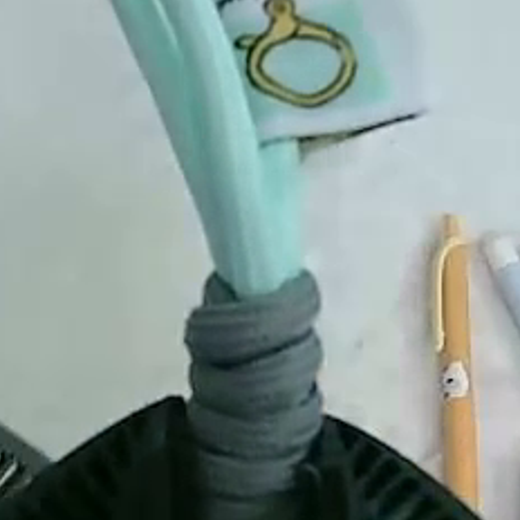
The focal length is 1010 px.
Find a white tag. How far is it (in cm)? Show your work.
Pixel: (312, 7)
Opposite edges: (241, 62), (407, 6)
Size in pixels = √((407 − 241)² + (62 − 6)²) = 175 px
Actual size ≈ 2.1 cm
Depth = focal length × actual size / size in pixels = 1010 × 2.1 / 175 = 12.1 cm
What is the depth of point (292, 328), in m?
0.12
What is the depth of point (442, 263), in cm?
39.3
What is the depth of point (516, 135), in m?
0.42
